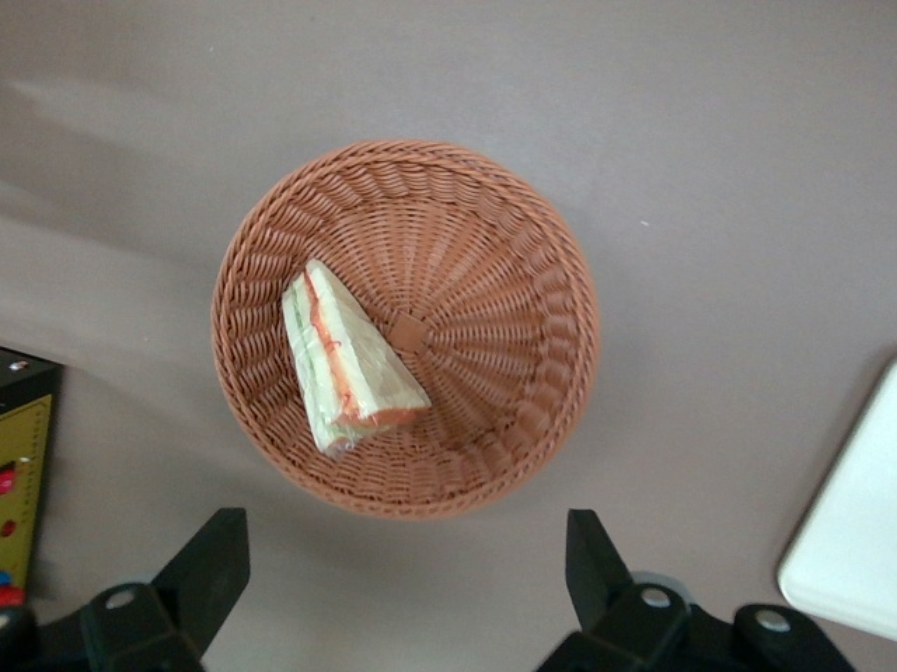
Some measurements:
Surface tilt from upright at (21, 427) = 1°
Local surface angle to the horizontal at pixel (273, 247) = 60°
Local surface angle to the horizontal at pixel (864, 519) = 1°
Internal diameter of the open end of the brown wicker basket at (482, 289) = 274 mm
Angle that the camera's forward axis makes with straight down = 12°
